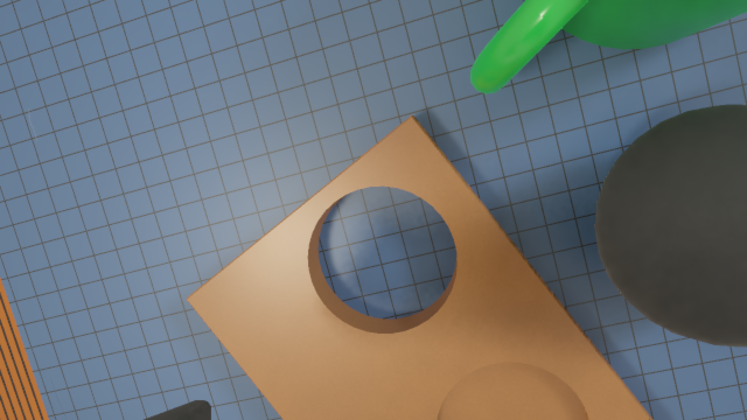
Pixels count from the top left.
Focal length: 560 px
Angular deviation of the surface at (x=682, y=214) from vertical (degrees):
53 degrees
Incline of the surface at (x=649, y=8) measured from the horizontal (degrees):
90 degrees
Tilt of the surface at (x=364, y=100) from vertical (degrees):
90 degrees
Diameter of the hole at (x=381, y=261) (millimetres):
51mm
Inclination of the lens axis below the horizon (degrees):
79 degrees
